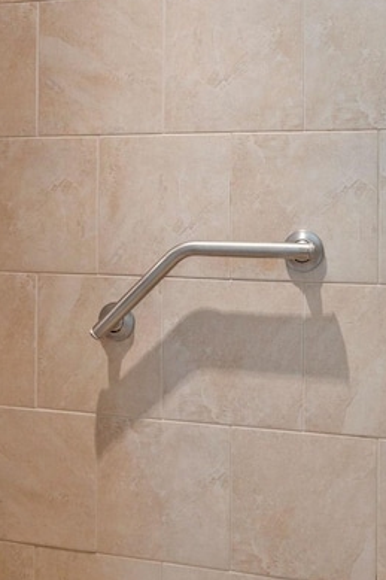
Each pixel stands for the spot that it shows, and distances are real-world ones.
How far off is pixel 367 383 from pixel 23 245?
2.59ft

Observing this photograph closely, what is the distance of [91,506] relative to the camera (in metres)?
1.70

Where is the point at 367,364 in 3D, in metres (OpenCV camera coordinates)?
(0.33, 0.14, 1.46)

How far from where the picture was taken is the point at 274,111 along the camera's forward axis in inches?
58.4

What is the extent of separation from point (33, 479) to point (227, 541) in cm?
45

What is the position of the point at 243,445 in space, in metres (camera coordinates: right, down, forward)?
(0.10, 0.31, 1.56)

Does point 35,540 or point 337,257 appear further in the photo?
point 35,540

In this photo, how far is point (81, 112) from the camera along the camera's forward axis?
1636mm

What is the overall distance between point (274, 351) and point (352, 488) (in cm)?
30

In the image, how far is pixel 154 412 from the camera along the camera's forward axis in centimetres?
163

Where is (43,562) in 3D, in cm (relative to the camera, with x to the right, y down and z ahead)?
(-32, 59, 176)

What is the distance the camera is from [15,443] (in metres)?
1.76

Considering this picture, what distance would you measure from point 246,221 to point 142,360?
0.36 metres

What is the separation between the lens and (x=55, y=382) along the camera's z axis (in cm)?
171

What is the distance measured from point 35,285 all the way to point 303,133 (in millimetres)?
669

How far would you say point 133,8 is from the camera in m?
1.58

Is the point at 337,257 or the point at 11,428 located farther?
the point at 11,428

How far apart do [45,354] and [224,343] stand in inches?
16.1

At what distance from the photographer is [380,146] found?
1415 mm

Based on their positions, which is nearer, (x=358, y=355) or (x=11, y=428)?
(x=358, y=355)

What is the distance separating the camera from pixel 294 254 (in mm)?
1429
